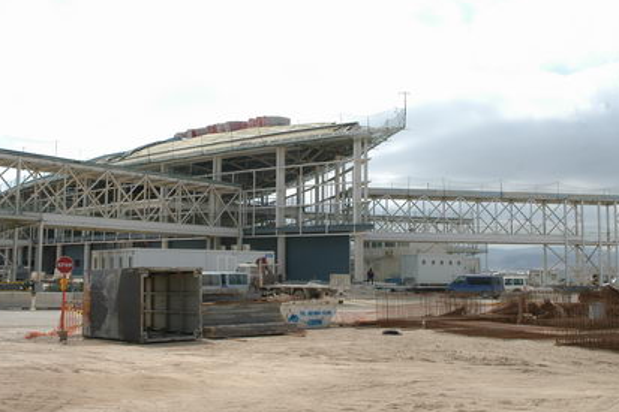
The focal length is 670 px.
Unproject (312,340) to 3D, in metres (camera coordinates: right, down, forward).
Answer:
(0.09, 4.44, 22.18)

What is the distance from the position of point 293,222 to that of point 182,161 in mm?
12895

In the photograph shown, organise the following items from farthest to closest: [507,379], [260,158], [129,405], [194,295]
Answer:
1. [260,158]
2. [194,295]
3. [507,379]
4. [129,405]

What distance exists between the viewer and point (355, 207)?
54.8 m

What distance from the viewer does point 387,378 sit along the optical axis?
14.0 m

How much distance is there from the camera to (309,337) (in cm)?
2320

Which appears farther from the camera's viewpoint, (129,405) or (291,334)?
(291,334)

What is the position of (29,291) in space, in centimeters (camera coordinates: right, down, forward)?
(-1587, 485, 3709)

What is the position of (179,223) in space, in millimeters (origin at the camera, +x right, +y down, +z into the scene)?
(-11461, 1593, 58362)

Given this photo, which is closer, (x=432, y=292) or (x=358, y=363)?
(x=358, y=363)

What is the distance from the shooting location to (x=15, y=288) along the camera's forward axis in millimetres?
41446

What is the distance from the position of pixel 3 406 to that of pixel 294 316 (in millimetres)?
17135

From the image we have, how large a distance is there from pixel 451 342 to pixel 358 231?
3283cm

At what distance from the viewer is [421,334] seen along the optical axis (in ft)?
78.3

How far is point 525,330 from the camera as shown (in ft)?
80.7

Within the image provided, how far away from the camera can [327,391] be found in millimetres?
12146

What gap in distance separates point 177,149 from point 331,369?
54715 mm

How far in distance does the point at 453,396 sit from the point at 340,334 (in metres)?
12.6

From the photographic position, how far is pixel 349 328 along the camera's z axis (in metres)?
26.9

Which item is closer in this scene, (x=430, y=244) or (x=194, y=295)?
(x=194, y=295)

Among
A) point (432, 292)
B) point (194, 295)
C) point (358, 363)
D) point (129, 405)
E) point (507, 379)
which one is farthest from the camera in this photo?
point (432, 292)

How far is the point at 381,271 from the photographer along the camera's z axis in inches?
2560

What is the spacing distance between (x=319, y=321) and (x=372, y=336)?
3.81 meters
